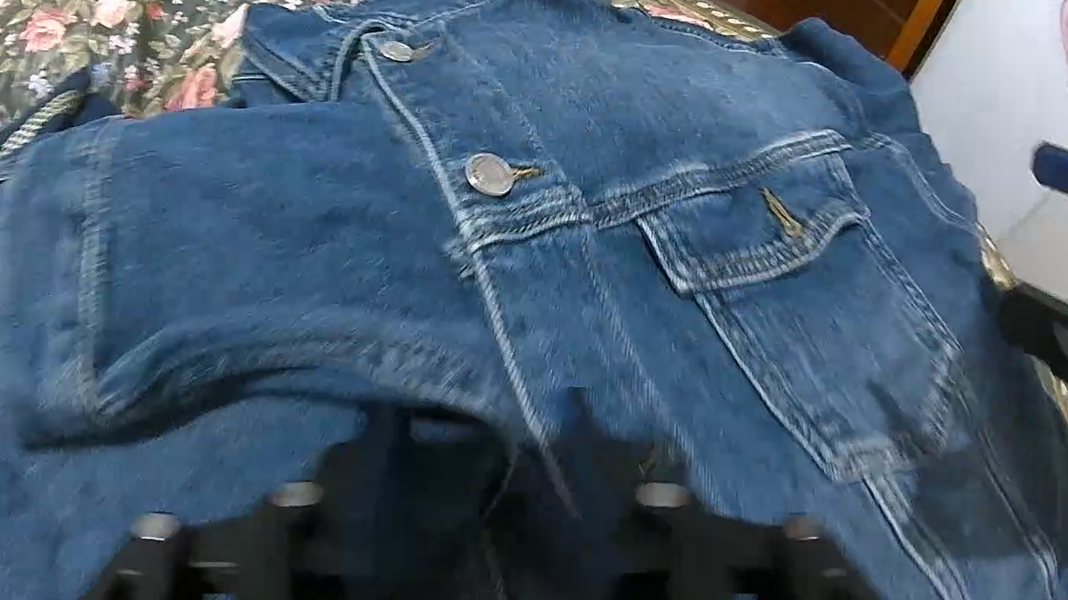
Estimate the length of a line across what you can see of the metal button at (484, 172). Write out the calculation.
Real size: about 1.7 cm
Endpoints: (466, 163), (512, 186)
Apparent size = sqrt((512 - 466)^2 + (186 - 163)^2) = 51 px
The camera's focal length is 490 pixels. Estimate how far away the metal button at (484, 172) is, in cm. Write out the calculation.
Depth = focal length * real size / apparent size = 490 * 1.7 / 51 = 16.3 cm
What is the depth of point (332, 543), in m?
0.070
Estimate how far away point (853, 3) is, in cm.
117.1
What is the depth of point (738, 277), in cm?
16.4
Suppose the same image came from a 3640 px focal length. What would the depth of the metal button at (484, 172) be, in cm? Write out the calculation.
Depth = focal length * real size / apparent size = 3640 * 1.7 / 51 = 121.3 cm
